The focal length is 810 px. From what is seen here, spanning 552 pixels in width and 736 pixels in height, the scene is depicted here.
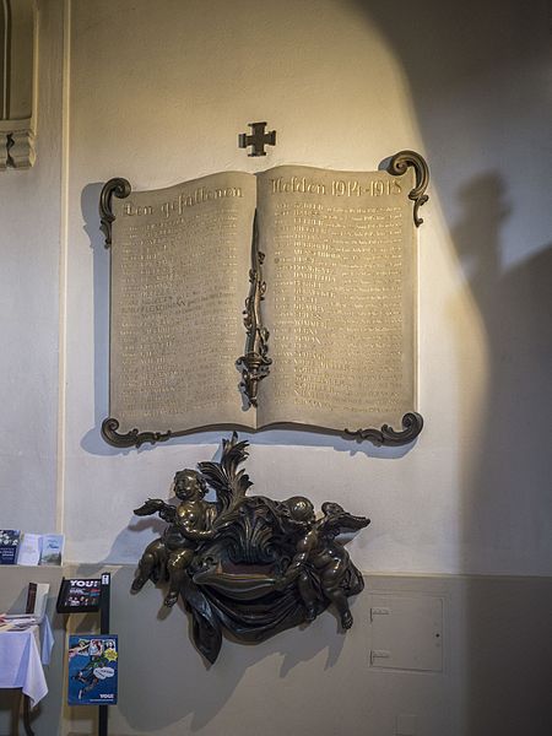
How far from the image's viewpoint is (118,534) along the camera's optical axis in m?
3.60

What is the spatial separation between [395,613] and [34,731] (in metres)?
1.64

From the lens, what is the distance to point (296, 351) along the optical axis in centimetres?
345

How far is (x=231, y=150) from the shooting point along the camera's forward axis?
3621 mm

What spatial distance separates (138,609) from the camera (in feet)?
11.6

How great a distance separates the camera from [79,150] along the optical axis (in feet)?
12.3

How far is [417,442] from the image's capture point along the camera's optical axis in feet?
11.1

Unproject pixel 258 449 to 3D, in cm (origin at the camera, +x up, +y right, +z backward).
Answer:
(-36, -8, -351)

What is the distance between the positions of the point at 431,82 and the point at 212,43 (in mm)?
1005

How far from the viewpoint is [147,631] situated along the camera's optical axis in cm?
351

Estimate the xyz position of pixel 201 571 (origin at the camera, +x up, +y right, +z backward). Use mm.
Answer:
(-846, -309, -3361)

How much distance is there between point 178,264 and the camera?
3590 millimetres

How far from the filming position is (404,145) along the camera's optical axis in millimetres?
3484

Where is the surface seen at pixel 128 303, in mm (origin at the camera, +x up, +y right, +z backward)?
(289, -664, -3623)

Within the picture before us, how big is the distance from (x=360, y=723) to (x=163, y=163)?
8.44 ft

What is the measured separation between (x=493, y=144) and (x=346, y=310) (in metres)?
0.94

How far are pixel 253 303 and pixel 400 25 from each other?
1.37m

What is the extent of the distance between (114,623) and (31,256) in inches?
66.6
